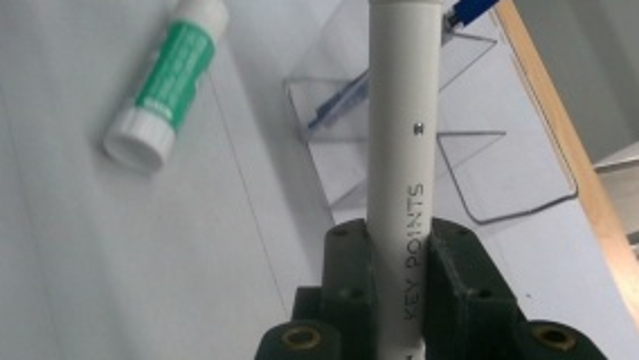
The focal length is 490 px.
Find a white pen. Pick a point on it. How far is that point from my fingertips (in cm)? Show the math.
Where the fingertips would meet: at (391, 261), depth: about 11.2 cm
White pen: at (401, 190), depth: about 9.0 cm
Forward = object depth - fingertip depth = 9.0 - 11.2 = -2.2 cm
Right of the fingertips: about 0.0 cm
Down from the fingertips: about -1.4 cm
Straight-line distance = sqrt(forward^2 + right^2 + down^2) = sqrt((-2.2)^2 + 0.0^2 + (-1.4)^2) = 2.6 cm
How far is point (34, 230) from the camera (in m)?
0.183
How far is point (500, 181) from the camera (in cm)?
24.4
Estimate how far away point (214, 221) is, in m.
0.224
